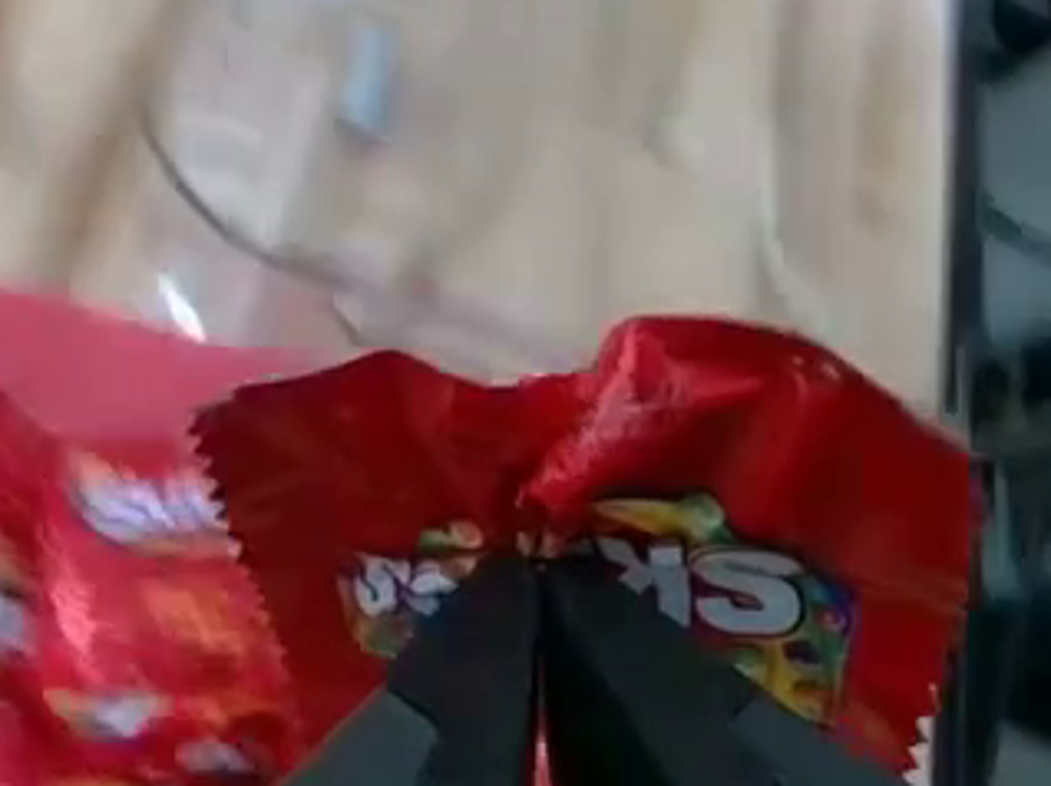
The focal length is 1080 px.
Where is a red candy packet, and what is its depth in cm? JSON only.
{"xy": [722, 464], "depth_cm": 10.5}
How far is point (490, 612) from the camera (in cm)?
8.8
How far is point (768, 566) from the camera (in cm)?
10.8
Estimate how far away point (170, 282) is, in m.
0.314
